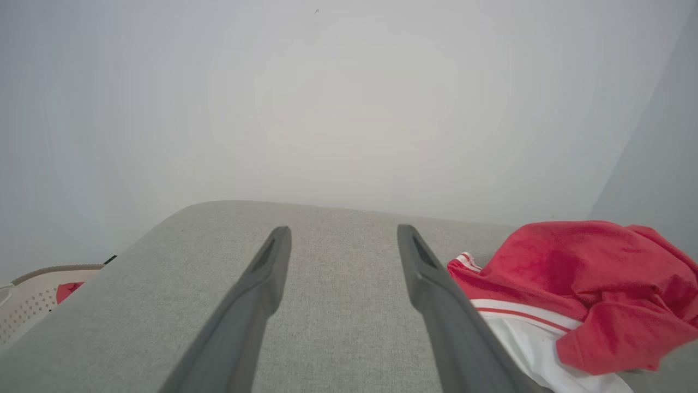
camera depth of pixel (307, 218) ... 43.2 centimeters
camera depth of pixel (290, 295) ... 28.8 centimeters
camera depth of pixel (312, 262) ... 33.3 centimeters
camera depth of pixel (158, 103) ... 54.9 centimeters
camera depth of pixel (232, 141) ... 59.4 centimeters
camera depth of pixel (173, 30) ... 48.6 centimeters
